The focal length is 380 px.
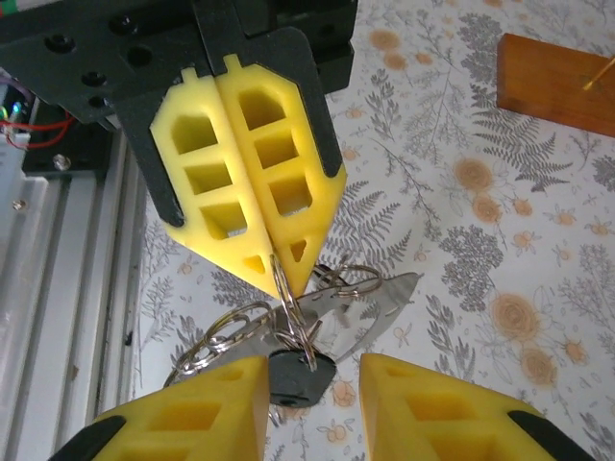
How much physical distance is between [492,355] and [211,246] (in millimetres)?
282

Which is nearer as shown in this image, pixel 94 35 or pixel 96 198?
pixel 94 35

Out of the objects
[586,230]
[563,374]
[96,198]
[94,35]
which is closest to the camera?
[94,35]

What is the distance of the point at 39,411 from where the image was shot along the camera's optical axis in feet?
0.834

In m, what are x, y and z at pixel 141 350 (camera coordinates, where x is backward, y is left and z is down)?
(-0.278, 0.126, 0.090)

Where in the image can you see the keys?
(299, 374)

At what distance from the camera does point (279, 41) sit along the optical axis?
0.315 ft

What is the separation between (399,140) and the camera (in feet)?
1.300

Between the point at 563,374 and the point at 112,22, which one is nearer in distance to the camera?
the point at 112,22

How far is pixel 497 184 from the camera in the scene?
0.381m

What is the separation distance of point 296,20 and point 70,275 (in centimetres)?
28.1

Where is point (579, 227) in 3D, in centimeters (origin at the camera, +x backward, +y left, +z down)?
(-36.7, -26.7, -0.3)

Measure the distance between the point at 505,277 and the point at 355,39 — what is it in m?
0.332

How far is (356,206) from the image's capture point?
13.95 inches

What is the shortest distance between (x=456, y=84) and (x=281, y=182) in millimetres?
424

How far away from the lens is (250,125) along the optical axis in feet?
0.342

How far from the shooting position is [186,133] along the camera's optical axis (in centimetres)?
10.0

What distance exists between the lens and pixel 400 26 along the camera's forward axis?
0.489 m
